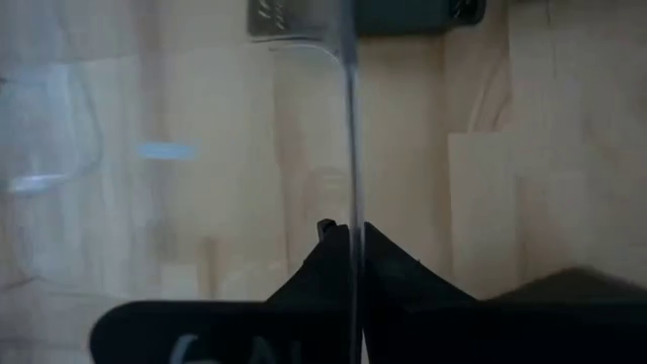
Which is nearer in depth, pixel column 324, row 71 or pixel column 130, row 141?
Pixel column 324, row 71
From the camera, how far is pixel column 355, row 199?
0.27 m
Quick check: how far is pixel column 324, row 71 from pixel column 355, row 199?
0.11 m
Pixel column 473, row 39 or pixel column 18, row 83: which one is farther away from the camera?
Pixel column 18, row 83
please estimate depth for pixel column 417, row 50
0.26 m
